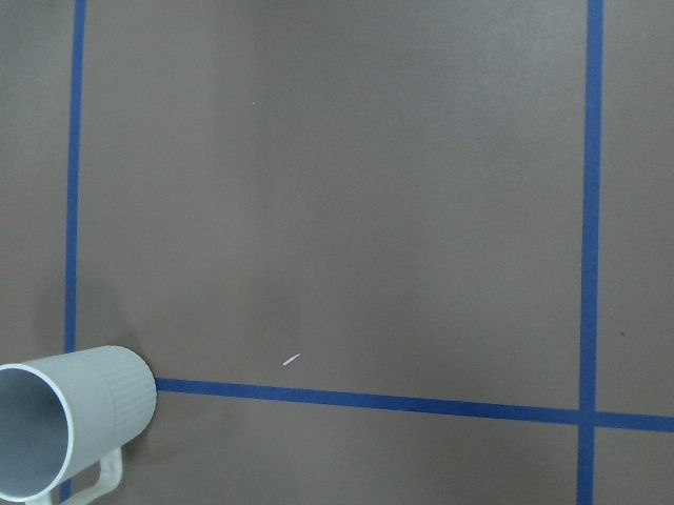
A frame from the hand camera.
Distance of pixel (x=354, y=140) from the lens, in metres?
0.358
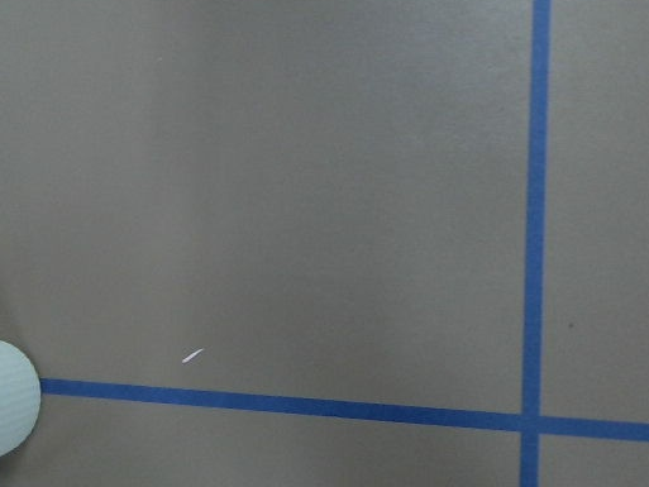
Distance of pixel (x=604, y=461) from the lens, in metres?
0.339
